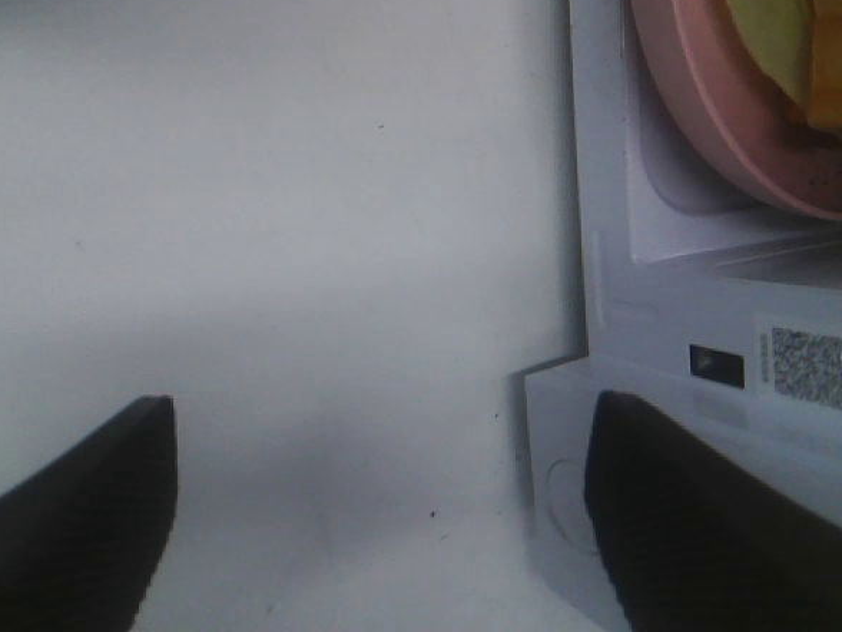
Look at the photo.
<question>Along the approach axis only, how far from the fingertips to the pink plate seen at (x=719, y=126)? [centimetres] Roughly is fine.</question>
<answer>14 centimetres</answer>
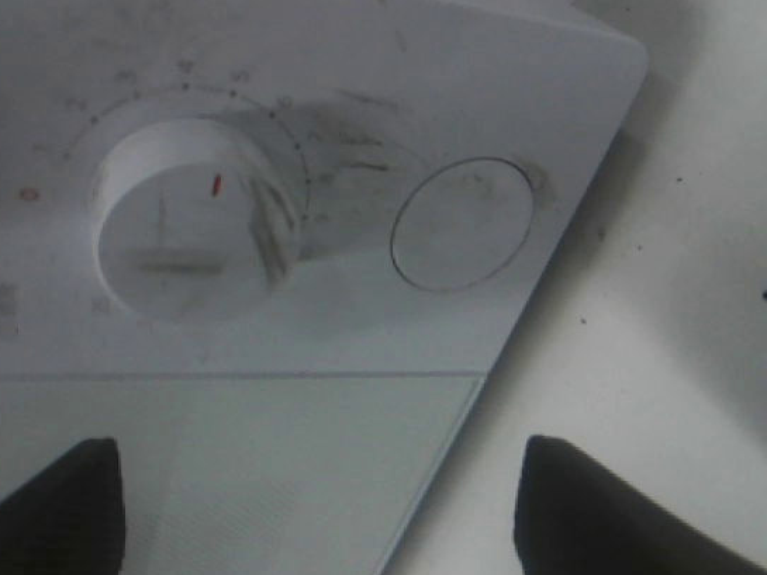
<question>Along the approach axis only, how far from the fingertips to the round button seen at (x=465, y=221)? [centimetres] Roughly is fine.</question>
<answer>5 centimetres</answer>
